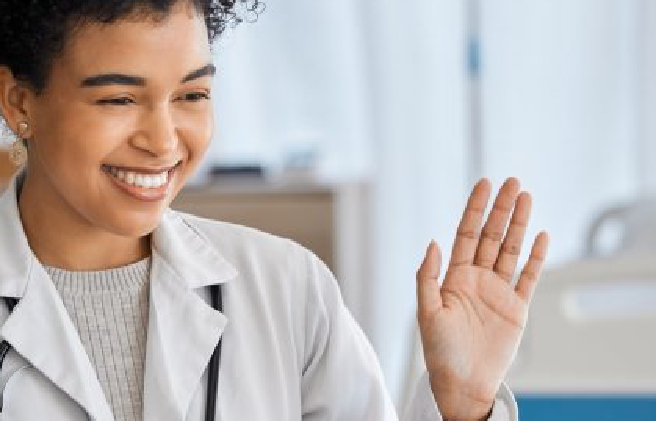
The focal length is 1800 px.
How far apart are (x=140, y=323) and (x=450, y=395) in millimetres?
374

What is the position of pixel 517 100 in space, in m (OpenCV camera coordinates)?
(0.55, -0.32, 5.29)

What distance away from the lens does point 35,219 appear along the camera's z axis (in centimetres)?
180

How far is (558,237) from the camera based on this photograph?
5.38 metres

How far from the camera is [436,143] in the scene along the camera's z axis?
5357 millimetres

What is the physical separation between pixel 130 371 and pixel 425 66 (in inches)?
144

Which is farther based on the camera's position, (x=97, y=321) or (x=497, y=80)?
(x=497, y=80)

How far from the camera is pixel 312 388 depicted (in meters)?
1.81

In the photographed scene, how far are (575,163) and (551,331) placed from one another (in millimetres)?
2155

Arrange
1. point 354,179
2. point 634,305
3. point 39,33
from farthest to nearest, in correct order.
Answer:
point 354,179 > point 634,305 > point 39,33

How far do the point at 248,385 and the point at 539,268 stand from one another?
0.32 meters

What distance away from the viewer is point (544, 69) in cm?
529

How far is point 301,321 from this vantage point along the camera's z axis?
1.81 m

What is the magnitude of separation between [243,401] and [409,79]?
3.67m

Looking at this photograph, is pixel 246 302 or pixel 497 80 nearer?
pixel 246 302

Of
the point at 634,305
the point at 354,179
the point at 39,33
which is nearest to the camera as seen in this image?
the point at 39,33

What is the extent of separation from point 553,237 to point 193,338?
12.3 ft

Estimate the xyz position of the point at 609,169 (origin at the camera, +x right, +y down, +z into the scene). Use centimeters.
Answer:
(82, -12, 531)

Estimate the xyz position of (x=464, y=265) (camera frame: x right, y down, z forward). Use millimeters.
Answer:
(121, 49, 1613)

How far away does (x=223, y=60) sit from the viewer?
543 cm

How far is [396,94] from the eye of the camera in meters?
5.35

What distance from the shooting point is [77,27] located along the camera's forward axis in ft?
5.52

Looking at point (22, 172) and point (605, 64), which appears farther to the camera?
point (605, 64)
